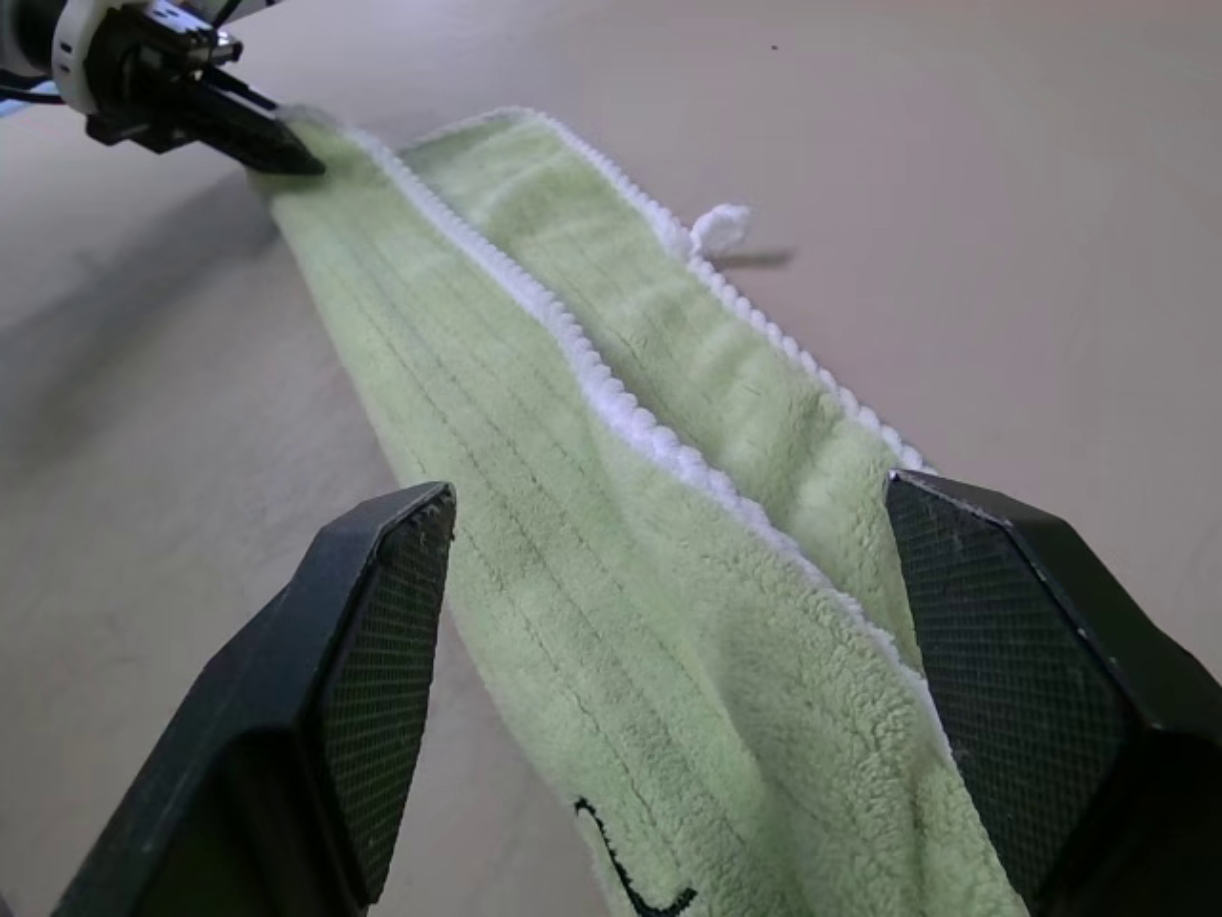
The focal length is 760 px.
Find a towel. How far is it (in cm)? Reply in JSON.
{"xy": [676, 587], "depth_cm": 16.9}
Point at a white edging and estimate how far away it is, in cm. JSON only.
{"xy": [617, 409], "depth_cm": 20.7}
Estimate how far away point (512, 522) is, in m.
0.20
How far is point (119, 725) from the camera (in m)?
0.20
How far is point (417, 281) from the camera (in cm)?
30.0
